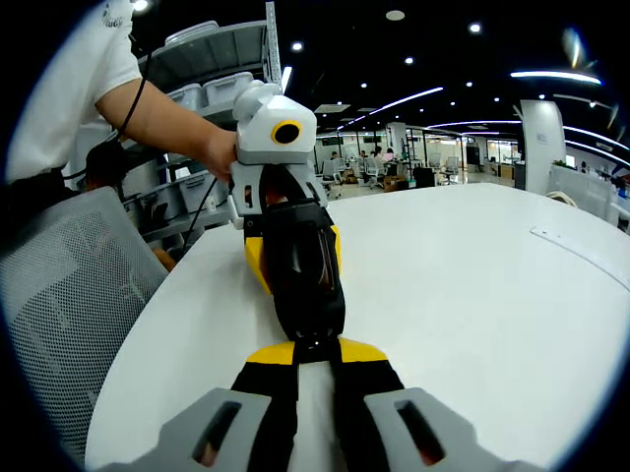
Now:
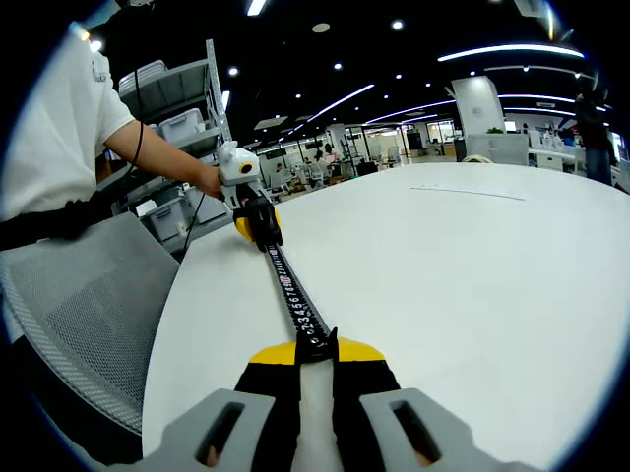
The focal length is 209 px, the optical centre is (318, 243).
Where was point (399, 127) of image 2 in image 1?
[459, 138]
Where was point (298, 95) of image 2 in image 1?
[364, 85]
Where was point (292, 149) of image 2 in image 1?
[350, 140]
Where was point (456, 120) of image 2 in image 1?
[520, 143]
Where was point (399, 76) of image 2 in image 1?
[469, 84]
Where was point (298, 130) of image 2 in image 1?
[359, 121]
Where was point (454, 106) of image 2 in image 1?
[519, 128]
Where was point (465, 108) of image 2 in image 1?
[530, 132]
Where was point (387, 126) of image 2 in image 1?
[448, 134]
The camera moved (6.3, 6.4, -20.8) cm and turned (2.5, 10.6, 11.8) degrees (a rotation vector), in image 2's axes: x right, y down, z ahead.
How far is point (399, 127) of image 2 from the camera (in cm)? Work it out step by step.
In image 1: (459, 138)
Lens distortion: too large to triangulate
Depth: about 500.0 cm
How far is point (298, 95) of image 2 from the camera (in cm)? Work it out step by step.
In image 1: (364, 85)
Lens distortion: too large to triangulate
Depth: about 394.1 cm
